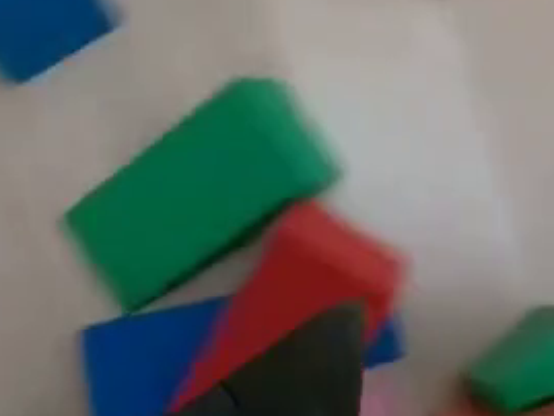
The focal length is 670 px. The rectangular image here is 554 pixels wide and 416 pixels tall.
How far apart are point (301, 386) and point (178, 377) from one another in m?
0.088

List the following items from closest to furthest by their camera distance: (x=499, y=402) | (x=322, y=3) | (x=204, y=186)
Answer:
1. (x=499, y=402)
2. (x=204, y=186)
3. (x=322, y=3)

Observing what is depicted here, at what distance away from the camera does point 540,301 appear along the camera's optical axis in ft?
0.556

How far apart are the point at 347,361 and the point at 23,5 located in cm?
12.5

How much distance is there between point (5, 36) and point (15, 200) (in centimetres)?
3.9

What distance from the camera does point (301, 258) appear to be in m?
0.142

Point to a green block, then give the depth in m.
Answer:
[200,190], 0.163 m

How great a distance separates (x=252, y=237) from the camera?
0.168m

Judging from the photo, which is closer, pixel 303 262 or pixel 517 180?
pixel 303 262

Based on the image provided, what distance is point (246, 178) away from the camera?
159 millimetres

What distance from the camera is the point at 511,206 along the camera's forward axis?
0.173m

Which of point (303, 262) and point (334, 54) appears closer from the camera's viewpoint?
point (303, 262)

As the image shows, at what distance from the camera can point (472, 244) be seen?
0.173 metres

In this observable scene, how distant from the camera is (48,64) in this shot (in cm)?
18.4

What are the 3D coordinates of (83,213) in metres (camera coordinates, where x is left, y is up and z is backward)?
(0.045, -0.001, -0.176)

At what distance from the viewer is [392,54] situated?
18.0 centimetres

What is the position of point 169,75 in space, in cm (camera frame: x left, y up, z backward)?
(2.6, 3.4, -18.3)

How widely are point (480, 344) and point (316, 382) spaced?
0.347 ft
